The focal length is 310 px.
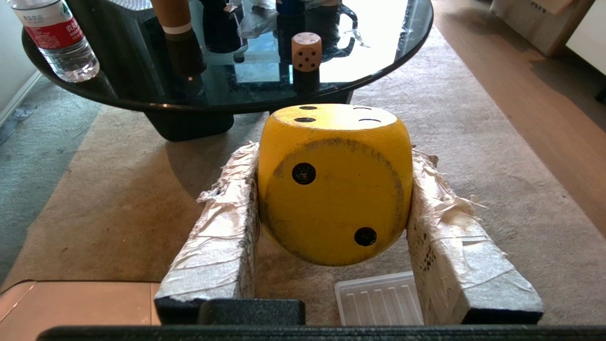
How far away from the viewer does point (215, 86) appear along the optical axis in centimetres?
50.5

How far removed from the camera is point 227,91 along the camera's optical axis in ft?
1.624

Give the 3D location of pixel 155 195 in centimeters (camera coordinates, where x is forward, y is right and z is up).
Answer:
(88.4, -43.3, -6.2)

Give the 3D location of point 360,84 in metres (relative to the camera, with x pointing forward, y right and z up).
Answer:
(0.525, 0.098, 0.155)

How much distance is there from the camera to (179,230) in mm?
810

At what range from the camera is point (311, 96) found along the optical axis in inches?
19.47

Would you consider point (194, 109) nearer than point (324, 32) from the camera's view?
Yes

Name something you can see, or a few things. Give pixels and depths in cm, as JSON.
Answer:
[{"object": "carpet", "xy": [473, 156], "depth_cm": 98.9}]

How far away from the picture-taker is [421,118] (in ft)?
3.630

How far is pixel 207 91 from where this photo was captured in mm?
494

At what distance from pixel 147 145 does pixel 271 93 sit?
2.312 ft

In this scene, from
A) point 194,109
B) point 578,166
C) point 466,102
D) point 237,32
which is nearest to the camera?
point 194,109

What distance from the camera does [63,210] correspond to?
33.56 inches

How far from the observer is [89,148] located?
3.304 feet

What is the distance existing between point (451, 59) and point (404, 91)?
374mm

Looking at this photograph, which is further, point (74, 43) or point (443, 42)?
point (443, 42)

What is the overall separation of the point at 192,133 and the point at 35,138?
0.548 metres

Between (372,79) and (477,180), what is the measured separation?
0.591 meters
